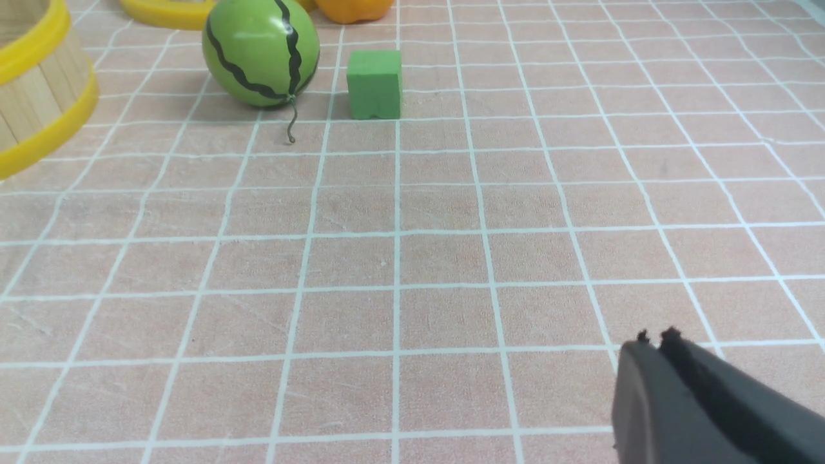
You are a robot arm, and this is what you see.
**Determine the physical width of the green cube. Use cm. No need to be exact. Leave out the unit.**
4

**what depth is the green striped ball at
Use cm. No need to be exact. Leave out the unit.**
38

